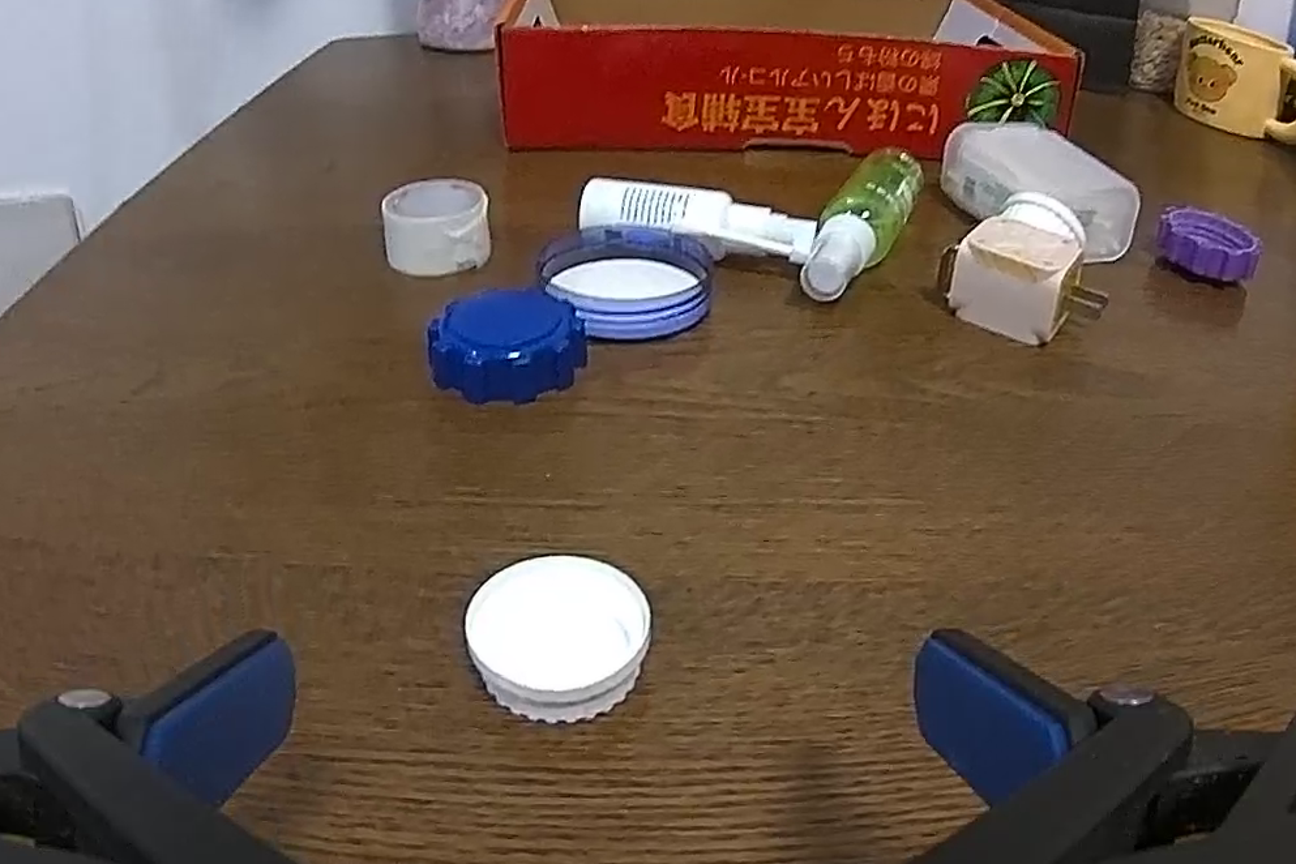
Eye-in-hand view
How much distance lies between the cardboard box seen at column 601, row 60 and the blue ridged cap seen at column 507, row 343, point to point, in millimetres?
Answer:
I'd say 243 mm.
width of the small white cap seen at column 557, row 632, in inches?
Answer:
About 1.6 in across.
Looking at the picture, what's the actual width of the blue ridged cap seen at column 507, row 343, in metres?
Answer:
Approximately 0.053 m.
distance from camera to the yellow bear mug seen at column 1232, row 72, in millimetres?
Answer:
It's 610 mm away.
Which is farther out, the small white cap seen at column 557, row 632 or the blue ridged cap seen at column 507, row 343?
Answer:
The blue ridged cap, it's more distant.
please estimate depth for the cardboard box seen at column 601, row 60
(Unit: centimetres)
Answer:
Around 49.3 cm.
